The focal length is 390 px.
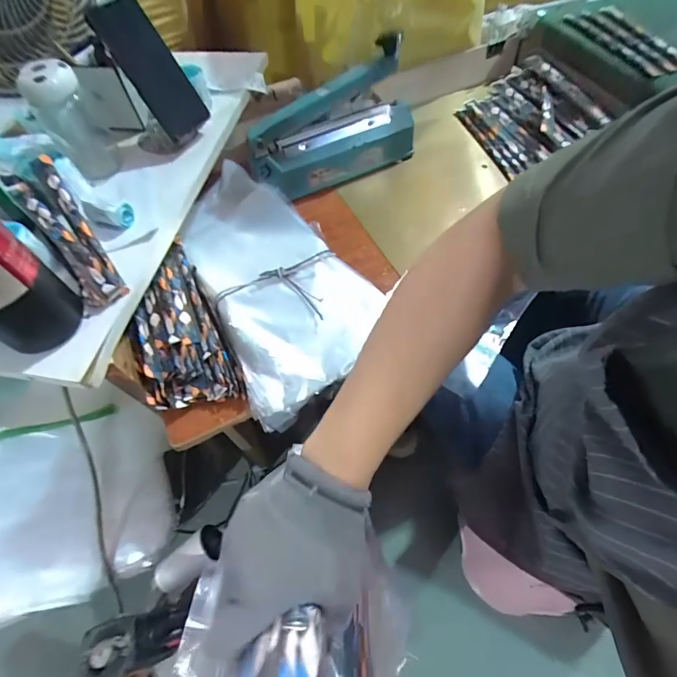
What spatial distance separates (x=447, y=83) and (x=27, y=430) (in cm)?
99.0

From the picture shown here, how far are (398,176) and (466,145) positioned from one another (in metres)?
0.170

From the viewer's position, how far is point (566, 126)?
2.213ft

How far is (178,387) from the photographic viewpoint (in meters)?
0.488

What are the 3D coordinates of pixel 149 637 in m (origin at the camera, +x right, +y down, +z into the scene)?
(-0.259, 0.409, 0.529)

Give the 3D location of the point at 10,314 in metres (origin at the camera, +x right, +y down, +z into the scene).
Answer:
(-0.308, -0.023, 0.363)

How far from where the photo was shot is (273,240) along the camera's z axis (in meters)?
0.604

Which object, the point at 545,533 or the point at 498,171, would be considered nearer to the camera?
the point at 545,533

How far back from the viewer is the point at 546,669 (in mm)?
719

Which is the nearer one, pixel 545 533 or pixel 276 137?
pixel 545 533

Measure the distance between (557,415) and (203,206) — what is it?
0.609 metres

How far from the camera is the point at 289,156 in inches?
25.12

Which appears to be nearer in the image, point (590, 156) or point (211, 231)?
point (590, 156)

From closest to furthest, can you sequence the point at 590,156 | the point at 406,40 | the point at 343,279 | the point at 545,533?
the point at 590,156 < the point at 545,533 < the point at 343,279 < the point at 406,40

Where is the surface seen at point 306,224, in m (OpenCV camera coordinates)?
(-0.051, -0.184, 0.623)

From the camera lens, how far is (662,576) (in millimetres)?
197

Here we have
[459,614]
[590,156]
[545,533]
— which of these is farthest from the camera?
[459,614]

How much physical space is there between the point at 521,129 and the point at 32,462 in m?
1.011

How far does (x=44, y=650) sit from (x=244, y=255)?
880mm

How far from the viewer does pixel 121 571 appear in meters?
0.603

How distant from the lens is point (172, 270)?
560mm

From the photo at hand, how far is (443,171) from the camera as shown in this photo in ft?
2.495

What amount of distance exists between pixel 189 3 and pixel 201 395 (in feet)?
5.650
